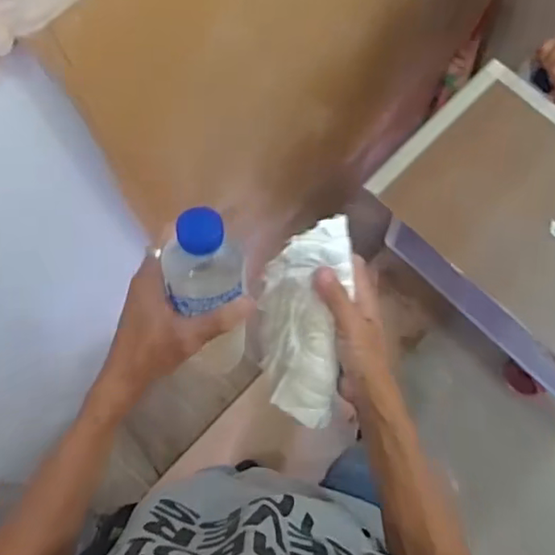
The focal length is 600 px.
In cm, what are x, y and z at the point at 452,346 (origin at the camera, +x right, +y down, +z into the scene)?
(44.6, 17.6, 151.0)

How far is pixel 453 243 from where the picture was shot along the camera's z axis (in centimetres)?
92.8

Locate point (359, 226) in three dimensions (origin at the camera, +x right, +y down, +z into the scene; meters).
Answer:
(0.200, -0.124, 1.446)

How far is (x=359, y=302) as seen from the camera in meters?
0.548

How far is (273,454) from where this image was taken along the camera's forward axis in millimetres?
1533

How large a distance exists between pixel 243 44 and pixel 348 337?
55.2 cm

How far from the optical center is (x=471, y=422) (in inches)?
59.94

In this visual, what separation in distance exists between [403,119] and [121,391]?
1136 millimetres

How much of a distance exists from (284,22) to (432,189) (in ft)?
1.107

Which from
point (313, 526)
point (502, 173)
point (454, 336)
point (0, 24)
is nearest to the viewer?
point (0, 24)

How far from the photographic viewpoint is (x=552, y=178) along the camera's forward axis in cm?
85.0

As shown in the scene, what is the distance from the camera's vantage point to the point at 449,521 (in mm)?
509

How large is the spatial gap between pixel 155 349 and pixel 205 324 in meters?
0.042

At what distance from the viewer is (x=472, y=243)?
0.924 m

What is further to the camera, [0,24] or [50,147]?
[50,147]

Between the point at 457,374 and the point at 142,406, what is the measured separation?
0.792 metres

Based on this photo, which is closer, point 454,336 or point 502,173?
point 502,173

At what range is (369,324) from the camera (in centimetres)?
52.5

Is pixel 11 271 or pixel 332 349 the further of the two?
pixel 11 271

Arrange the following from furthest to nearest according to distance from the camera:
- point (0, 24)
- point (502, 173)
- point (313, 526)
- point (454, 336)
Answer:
point (454, 336), point (502, 173), point (313, 526), point (0, 24)

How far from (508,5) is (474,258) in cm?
46.5

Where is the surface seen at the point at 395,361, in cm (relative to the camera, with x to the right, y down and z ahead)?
(30.5, 21.7, 153.8)

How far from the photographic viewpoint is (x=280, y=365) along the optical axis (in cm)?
55.4
